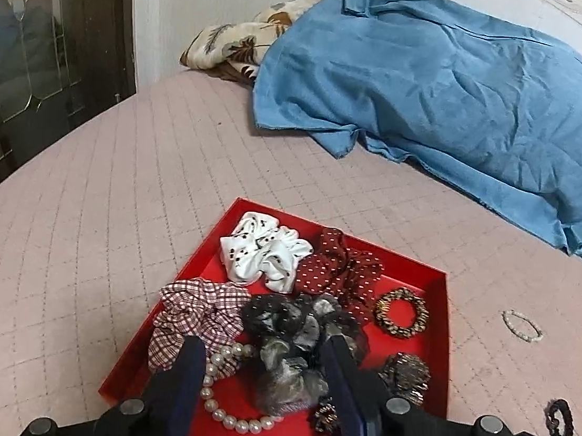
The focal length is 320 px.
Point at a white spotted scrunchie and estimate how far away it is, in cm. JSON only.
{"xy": [264, 253], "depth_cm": 27.0}
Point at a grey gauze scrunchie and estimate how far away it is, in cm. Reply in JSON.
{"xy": [293, 355], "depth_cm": 21.1}
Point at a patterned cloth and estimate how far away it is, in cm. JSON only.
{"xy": [233, 45], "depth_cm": 59.7}
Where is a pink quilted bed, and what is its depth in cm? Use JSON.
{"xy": [59, 235], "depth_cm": 32.0}
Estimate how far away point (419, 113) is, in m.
0.480
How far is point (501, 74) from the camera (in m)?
0.435
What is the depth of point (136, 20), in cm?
79.8
